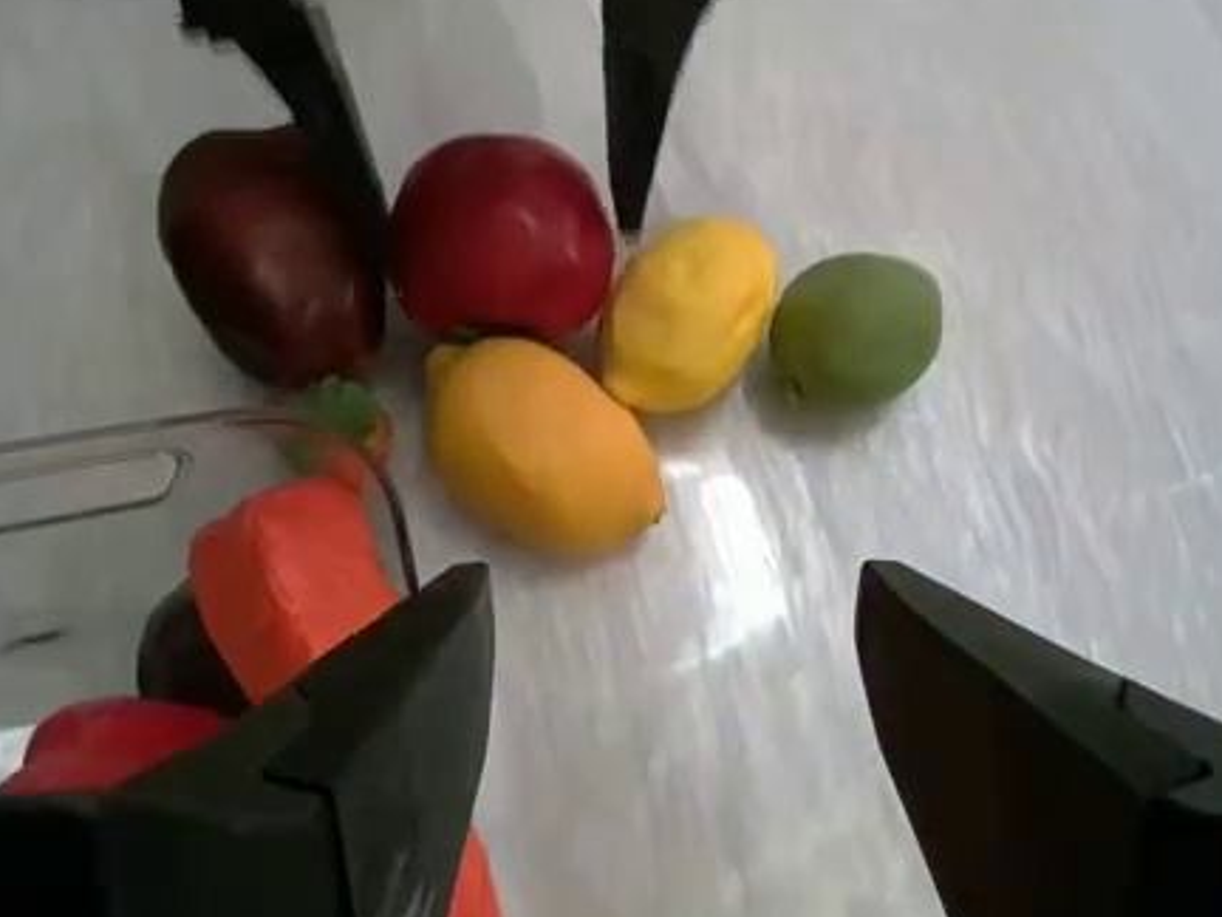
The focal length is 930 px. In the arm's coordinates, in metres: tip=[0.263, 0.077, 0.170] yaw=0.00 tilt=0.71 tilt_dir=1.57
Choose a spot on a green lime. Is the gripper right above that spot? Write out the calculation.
Green lime: at (858, 315)
Where the gripper would land: (639, 721)
Offset right in the image ~ 0.068 m
Offset up in the image ~ 0.117 m
Image right, in the arm's axes = (cos(yaw), sin(yaw)) = (cos(0.00), sin(0.00)) = (1.000, 0.000)
Image up, in the arm's axes = (-sin(yaw), cos(yaw)) = (0.000, 1.000)
Move = offset right * image right + offset up * image up = 0.068 * (1.000, 0.000) + 0.117 * (0.000, 1.000) = (0.068, 0.117) m
New position = tip + move = (0.263, 0.077) + (0.068, 0.117) = (0.331, 0.194) m
Length of the move = sqrt(0.068**2 + 0.117**2) = 0.135 m
Lined up (within 0.02 m)? 0.135 >= 0.02, so no
